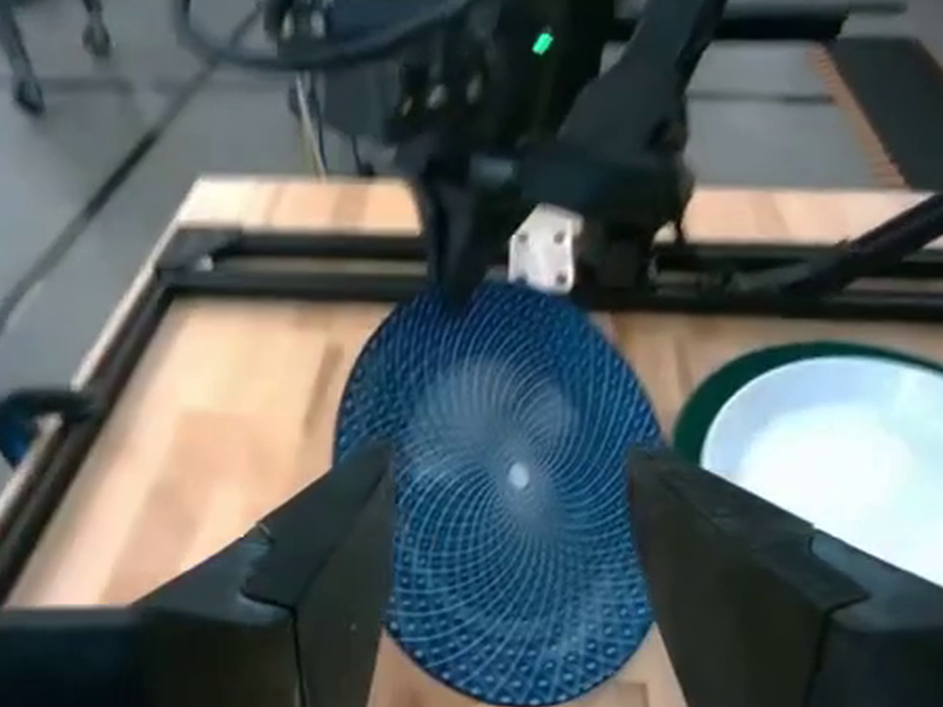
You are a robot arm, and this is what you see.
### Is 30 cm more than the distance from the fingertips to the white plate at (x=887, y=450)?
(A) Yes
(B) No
B

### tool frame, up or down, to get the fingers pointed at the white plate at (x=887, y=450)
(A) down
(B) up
A

